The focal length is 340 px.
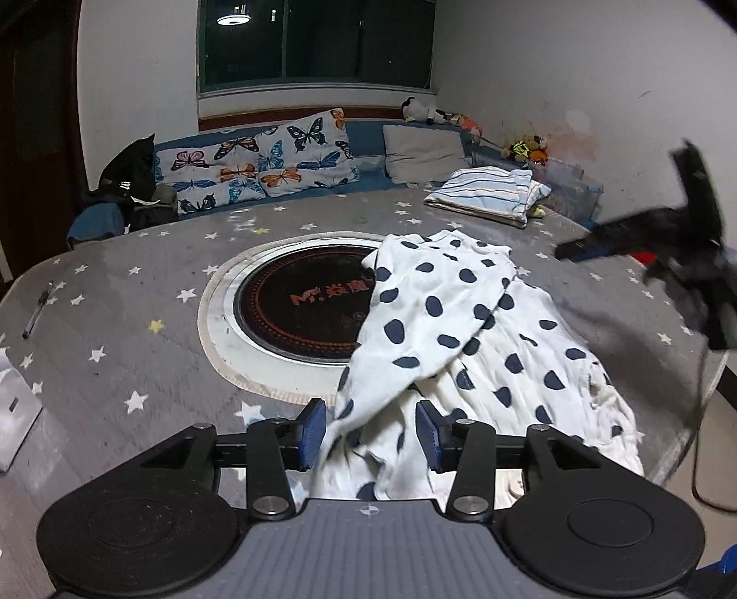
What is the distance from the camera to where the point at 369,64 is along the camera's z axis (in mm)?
2295

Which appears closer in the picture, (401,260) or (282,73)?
(401,260)

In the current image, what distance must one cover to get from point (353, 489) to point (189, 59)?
220.6 centimetres

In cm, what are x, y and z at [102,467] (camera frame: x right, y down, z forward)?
(-19.5, 10.6, 17.2)

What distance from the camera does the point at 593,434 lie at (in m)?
0.22

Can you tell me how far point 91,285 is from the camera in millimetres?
361

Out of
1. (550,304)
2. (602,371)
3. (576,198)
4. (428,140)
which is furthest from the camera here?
(428,140)

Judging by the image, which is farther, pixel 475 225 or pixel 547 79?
pixel 547 79

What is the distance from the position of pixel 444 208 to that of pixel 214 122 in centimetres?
197.4

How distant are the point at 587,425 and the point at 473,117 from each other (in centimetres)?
272.9

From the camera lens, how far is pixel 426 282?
0.33m

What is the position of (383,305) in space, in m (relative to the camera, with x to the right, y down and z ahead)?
(0.009, -0.014, 0.304)

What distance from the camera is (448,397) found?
0.810ft

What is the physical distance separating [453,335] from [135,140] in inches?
83.89

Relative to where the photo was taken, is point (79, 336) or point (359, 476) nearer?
point (359, 476)

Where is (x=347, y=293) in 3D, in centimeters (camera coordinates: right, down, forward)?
(-2.8, -3.1, 37.5)

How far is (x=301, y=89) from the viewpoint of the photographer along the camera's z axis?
2.09m

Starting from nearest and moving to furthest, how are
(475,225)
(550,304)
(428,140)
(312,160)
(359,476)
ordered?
(359,476), (550,304), (475,225), (312,160), (428,140)

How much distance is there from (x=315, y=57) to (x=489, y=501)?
2.99 metres

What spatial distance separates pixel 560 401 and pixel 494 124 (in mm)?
2518

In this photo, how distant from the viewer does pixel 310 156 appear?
5.751 ft

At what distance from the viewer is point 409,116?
2.08 meters

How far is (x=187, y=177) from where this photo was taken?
1487 millimetres
